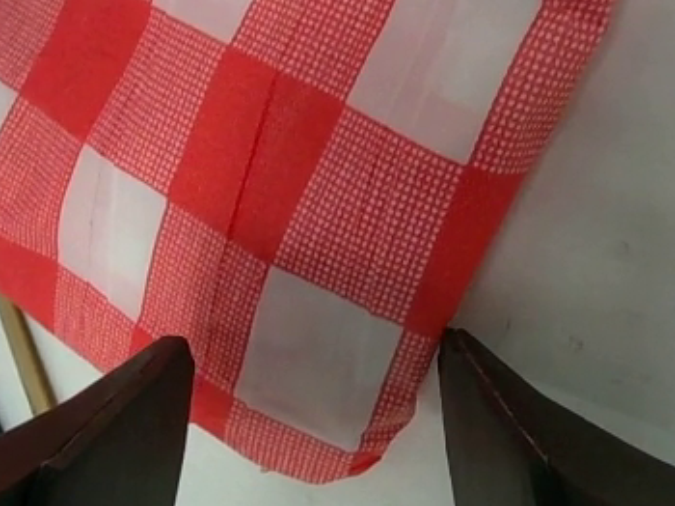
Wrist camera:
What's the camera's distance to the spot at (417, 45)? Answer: 0.129 metres
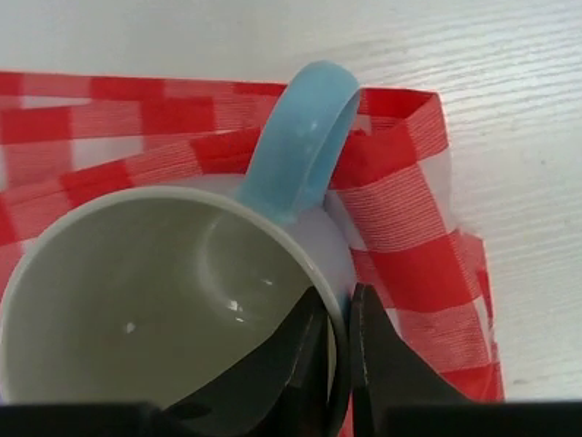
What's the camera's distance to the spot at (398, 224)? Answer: 0.214 metres
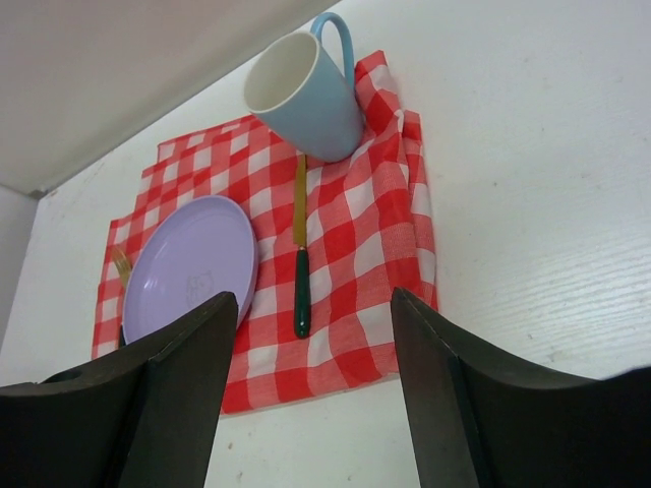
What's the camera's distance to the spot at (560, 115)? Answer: 0.308 metres
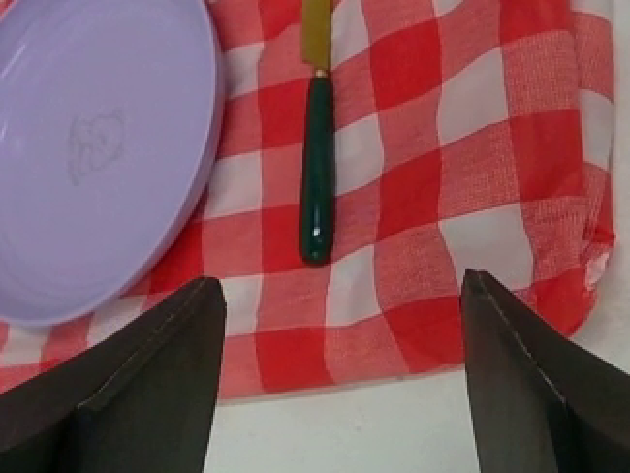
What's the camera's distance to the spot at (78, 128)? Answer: 0.416 metres
